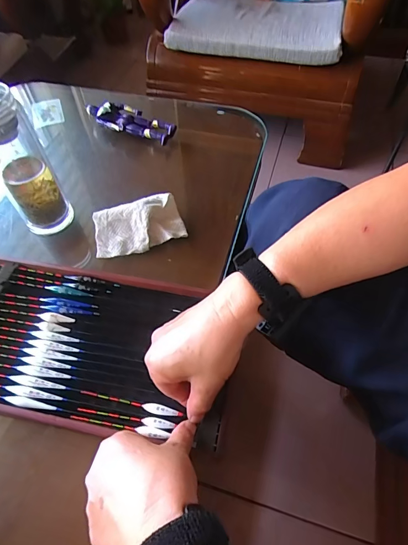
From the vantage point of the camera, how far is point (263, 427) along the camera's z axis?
0.776m

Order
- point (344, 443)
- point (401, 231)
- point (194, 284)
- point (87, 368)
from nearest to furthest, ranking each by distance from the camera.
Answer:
point (401, 231) < point (87, 368) < point (194, 284) < point (344, 443)

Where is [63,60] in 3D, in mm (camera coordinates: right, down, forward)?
(-712, -1077, 1783)

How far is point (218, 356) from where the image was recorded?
299 millimetres

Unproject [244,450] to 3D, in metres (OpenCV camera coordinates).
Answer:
(0.086, 0.382, 0.757)

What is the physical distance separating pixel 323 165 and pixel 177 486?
1.210 meters

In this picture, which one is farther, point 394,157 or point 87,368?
point 394,157

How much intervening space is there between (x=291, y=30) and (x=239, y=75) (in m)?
0.195

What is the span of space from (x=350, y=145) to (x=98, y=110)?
88.6 cm

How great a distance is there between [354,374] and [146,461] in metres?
0.259

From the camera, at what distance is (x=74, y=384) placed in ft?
1.268

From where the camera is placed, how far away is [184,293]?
0.445 metres

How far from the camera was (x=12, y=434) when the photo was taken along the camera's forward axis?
1.214 feet

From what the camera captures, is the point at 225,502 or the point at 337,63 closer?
the point at 225,502

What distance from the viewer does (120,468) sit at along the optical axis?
26.3 cm

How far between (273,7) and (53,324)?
1.299 metres

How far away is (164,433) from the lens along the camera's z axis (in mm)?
352

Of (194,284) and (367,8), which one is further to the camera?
(367,8)

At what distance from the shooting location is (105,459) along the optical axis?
277mm

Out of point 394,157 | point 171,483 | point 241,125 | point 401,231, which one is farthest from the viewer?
point 394,157

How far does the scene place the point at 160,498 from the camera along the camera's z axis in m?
0.231

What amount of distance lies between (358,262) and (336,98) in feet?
3.257

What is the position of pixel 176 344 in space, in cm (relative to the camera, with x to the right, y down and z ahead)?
(-2.4, 6.3, 30.8)
